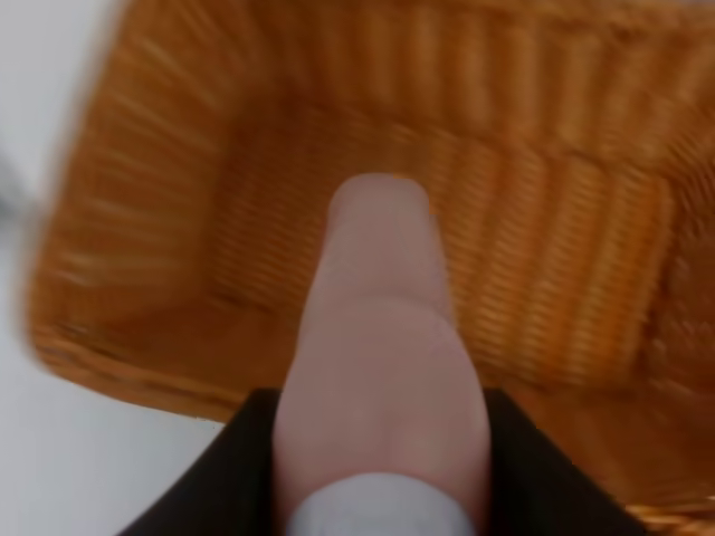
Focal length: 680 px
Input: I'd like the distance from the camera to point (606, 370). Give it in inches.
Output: 12 in
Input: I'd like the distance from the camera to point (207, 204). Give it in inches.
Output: 13 in
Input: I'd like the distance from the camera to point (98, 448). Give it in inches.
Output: 14 in
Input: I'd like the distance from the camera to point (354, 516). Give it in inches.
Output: 3 in
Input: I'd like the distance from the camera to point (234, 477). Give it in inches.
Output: 3 in
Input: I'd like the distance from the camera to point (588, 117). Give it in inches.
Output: 12 in
